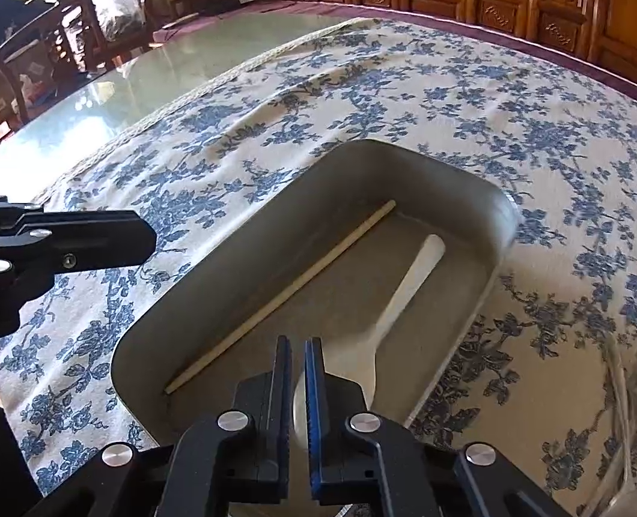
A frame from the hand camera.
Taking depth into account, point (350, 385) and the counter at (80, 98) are 73.6cm apart.
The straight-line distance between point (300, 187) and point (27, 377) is 23.3cm.
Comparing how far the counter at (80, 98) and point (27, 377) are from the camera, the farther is the counter at (80, 98).
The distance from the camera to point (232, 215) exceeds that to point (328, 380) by 17.8cm.
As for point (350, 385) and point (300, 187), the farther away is point (300, 187).
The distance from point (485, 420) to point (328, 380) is 11.5cm.
